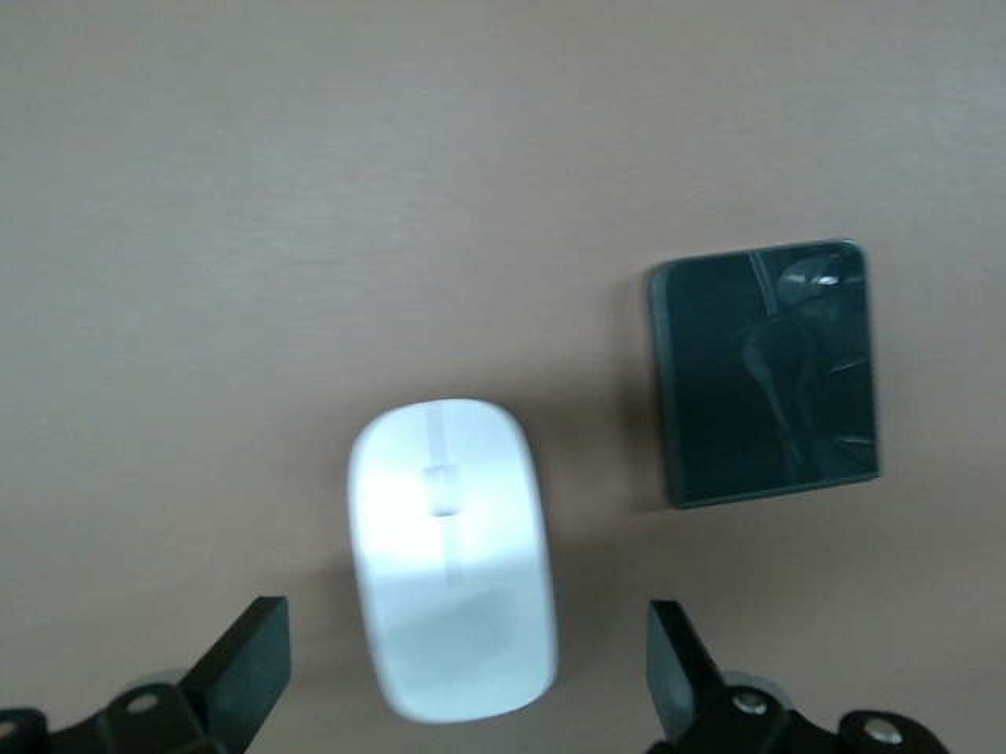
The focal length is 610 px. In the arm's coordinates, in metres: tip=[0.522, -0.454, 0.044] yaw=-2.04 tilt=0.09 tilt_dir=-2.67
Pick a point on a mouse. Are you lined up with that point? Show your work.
Mouse: at (445, 501)
Where the gripper would land: (468, 556)
Offset right in the picture: about -0.007 m
Offset up in the picture: about 0.019 m
Picture right, in the arm's axes = (cos(yaw), sin(yaw)) = (cos(-2.04), sin(-2.04)) = (-0.452, -0.892)
Picture up, in the arm's axes = (-sin(yaw), cos(yaw)) = (0.892, -0.452)
Move = offset right * picture right + offset up * picture up = -0.007 * (-0.452, -0.892) + 0.019 * (0.892, -0.452) = (0.020, -0.002) m
Target = tip + move = (0.522, -0.454) + (0.020, -0.002) = (0.542, -0.456) m
Distance to move = sqrt(0.020^2 + (-0.002)^2) = 0.02010 m
Lined up (within 0.02 m)? 0.02010 >= 0.02, so no
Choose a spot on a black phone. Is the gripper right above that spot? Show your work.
Black phone: at (763, 329)
Where the gripper would land: (468, 556)
Offset right in the picture: about 0.103 m
Offset up in the picture: about 0.073 m
Picture right, in the arm's axes = (cos(yaw), sin(yaw)) = (cos(-2.04), sin(-2.04)) = (-0.452, -0.892)
Picture up, in the arm's axes = (-sin(yaw), cos(yaw)) = (0.892, -0.452)
Move = offset right * picture right + offset up * picture up = 0.103 * (-0.452, -0.892) + 0.073 * (0.892, -0.452) = (0.019, -0.125) m
Target = tip + move = (0.522, -0.454) + (0.019, -0.125) = (0.541, -0.579) m
Distance to move = sqrt(0.019^2 + (-0.125)^2) = 0.126 m
Lined up (within 0.02 m)? 0.126 >= 0.02, so no
